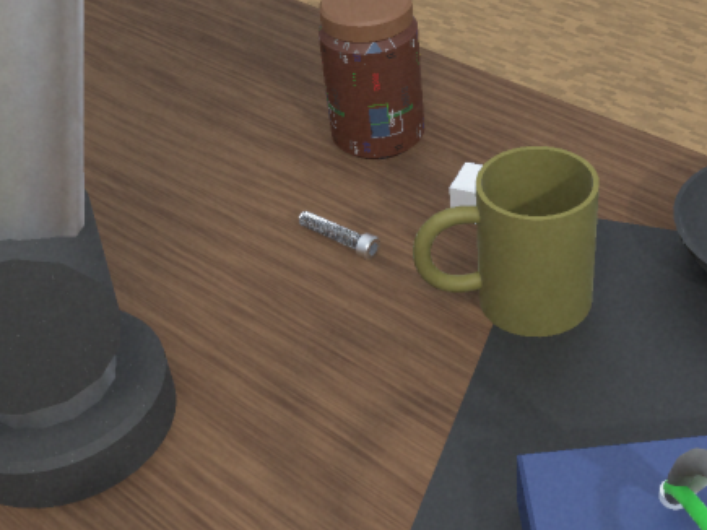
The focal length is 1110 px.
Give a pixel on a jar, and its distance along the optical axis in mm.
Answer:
[371, 69], 703 mm

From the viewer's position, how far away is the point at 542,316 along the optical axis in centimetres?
60.2

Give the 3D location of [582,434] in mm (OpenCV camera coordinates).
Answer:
(116, 86, 557)

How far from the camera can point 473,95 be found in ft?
2.643

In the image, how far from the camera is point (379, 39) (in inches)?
27.29

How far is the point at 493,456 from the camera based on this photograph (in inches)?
21.76

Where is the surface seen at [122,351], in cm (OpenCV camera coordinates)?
(-12.0, 4.5, 58.7)

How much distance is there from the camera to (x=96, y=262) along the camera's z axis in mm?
506

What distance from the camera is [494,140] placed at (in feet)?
2.493

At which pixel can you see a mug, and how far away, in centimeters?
(520, 251), 57.4 centimeters

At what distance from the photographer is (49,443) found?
0.543 meters

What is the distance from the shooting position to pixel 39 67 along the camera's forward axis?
44.1cm

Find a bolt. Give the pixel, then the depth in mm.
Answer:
(342, 234), 680 mm
